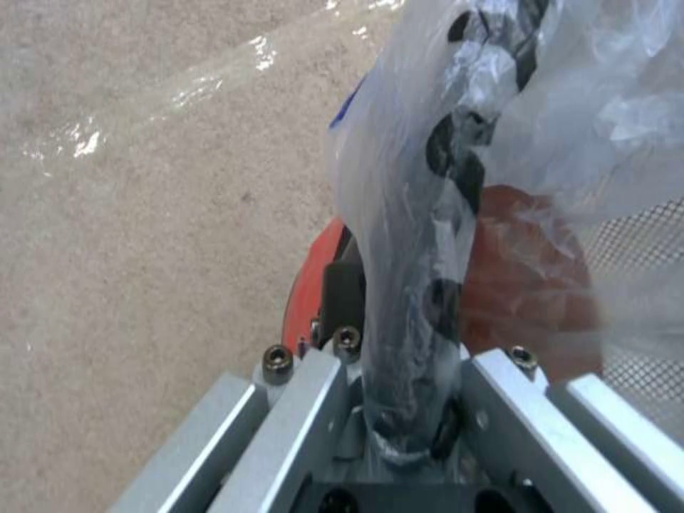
> which is deeper the spot at <140, 372> or the spot at <281, 149>
A) the spot at <281, 149> B) the spot at <140, 372>
A
> For the spot at <622, 456> and the spot at <112, 342>, whose distance to the camera is larger?
A) the spot at <622, 456> B) the spot at <112, 342>
B
> What distance separates the spot at <206, 288> from the camera?
A) 40.5 cm B) 79.0 cm
A
> Work out how far the spot at <196, 241> is from the camera's viewpoint.
A) 19.4 cm B) 4.3 cm C) 9.2 cm D) 41.2 cm
D
> Camera distance of the spot at <258, 344>?
A) 278.7 cm B) 40.8 cm C) 146.9 cm D) 77.4 cm
B
